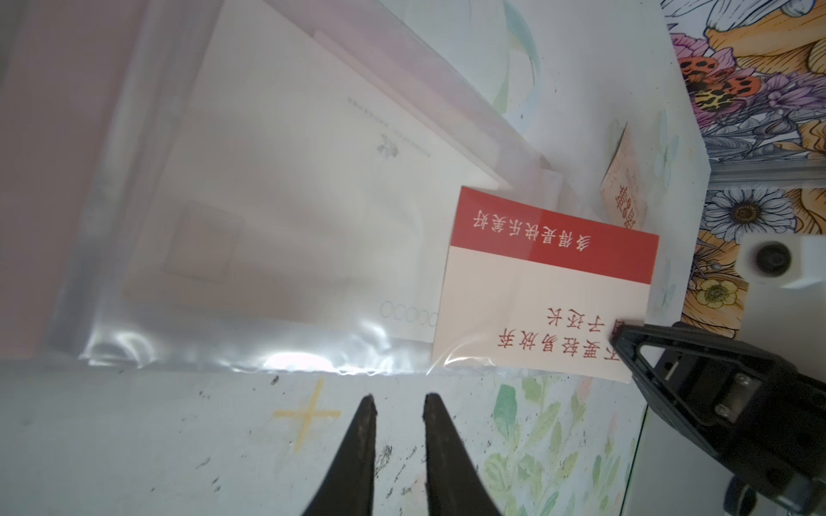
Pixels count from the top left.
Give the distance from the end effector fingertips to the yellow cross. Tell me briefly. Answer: The fingertips are 0.062 m from the yellow cross.
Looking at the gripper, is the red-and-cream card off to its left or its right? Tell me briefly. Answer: It's right for the red-and-cream card.
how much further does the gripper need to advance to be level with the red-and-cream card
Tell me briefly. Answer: 0.094 m along the approach axis.
